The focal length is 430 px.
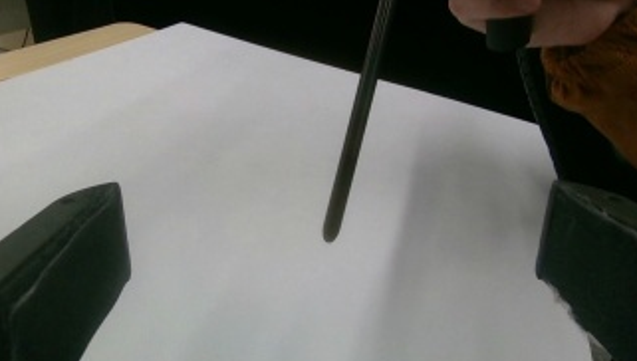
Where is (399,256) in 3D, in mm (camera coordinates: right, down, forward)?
(52, 50, 286)

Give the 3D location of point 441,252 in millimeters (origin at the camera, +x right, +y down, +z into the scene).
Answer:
(82, 49, 298)

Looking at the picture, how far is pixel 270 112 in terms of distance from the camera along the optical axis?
1.375 ft

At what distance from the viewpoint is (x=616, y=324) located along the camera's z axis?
0.241 ft

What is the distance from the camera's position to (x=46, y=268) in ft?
0.200

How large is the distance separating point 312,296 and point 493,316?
4.21 inches

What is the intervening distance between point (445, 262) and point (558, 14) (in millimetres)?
163

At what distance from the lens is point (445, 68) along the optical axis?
92.9 centimetres

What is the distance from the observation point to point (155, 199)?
284mm

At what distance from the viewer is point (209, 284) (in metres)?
0.236

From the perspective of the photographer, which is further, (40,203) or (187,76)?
(187,76)

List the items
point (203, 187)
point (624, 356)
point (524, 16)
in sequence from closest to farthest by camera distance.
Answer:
point (624, 356) → point (524, 16) → point (203, 187)

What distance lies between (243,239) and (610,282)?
219 millimetres

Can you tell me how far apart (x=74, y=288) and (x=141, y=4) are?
138.4 centimetres

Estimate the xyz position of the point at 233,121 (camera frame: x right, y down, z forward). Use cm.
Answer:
(-7.9, -5.4, 38.9)

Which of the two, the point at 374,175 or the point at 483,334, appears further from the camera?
the point at 374,175

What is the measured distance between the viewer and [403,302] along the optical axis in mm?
255

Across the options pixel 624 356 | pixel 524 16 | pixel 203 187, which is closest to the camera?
pixel 624 356

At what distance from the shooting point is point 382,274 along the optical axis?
270 mm

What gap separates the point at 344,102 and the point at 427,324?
28.1 cm

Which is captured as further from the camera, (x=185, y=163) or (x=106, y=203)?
(x=185, y=163)

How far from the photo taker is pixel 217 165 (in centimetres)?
33.0

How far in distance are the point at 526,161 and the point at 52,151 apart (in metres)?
0.418
